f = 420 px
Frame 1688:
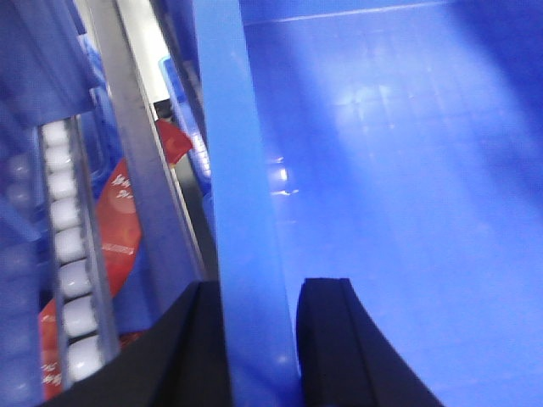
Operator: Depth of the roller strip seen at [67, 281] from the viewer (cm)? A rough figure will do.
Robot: ~39 cm
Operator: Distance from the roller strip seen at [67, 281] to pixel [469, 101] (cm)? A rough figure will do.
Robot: ~37 cm
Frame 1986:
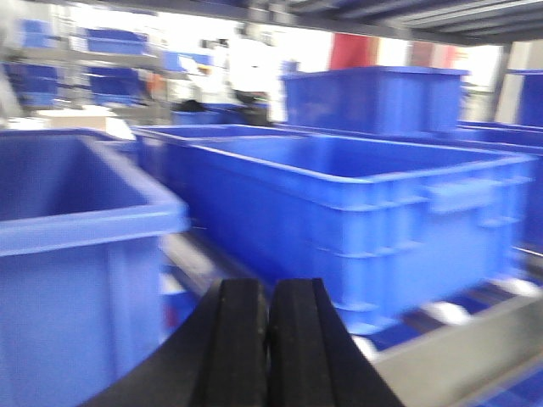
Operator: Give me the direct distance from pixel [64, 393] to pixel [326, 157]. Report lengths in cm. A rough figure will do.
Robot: ~67 cm
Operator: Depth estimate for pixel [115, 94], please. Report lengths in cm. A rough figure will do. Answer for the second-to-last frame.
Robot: ~44 cm
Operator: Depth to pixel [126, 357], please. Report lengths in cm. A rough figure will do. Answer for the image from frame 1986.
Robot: ~29 cm
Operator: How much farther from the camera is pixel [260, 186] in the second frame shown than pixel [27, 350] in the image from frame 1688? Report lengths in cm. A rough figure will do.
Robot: 18 cm
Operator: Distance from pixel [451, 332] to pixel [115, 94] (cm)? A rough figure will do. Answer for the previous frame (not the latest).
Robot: ~37 cm
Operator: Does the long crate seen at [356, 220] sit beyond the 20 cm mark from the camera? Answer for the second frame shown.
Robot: yes
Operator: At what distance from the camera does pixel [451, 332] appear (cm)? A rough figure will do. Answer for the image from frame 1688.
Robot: ~25 cm
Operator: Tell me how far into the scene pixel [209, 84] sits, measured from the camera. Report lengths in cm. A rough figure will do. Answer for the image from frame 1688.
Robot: ~14 cm
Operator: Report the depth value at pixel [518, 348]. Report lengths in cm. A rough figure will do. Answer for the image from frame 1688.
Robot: ~25 cm
